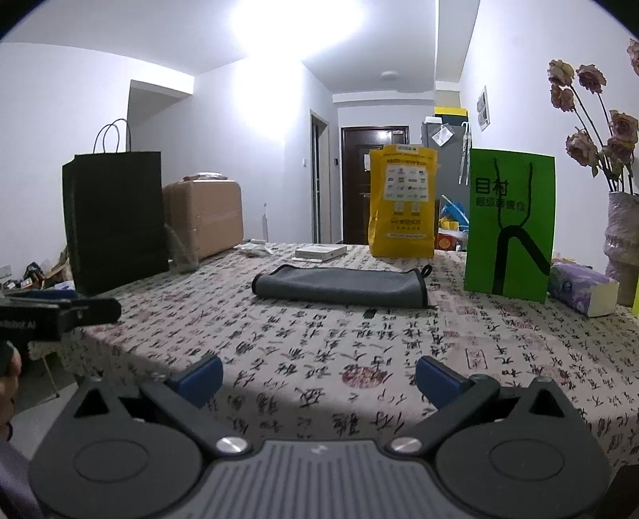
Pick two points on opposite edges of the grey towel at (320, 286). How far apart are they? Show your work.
Physical size ≈ 28.6 cm
Endpoints: (252, 286), (425, 286)
Size in the image = 425 - 252 = 173 px
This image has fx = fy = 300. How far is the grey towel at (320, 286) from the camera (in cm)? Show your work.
Distance = focal length * physical size / size in the image = 300 * 28.6 / 173 = 49.6 cm
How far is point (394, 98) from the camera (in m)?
4.005
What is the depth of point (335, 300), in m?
0.470
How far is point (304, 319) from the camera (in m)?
0.417
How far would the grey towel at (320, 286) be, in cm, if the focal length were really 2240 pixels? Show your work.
Distance = focal length * physical size / size in the image = 2240 * 28.6 / 173 = 370.3 cm
